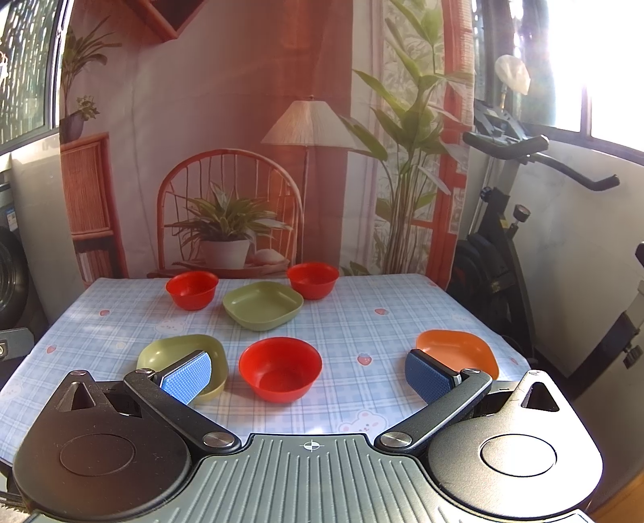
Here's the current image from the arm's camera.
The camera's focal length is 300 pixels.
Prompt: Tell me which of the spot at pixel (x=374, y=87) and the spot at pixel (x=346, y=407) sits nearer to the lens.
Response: The spot at pixel (x=346, y=407)

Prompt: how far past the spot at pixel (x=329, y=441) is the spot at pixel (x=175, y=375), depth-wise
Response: Around 4.0 centimeters

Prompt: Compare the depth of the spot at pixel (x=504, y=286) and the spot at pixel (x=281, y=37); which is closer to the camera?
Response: The spot at pixel (x=281, y=37)

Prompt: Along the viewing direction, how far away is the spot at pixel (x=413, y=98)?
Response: Around 70.5 centimeters

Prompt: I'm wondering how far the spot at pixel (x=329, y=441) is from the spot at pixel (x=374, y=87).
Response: Around 85.9 centimeters

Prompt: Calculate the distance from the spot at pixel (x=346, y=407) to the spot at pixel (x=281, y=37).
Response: Around 85.5 centimeters

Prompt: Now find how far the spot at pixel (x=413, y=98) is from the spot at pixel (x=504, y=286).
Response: Around 63.2 centimeters

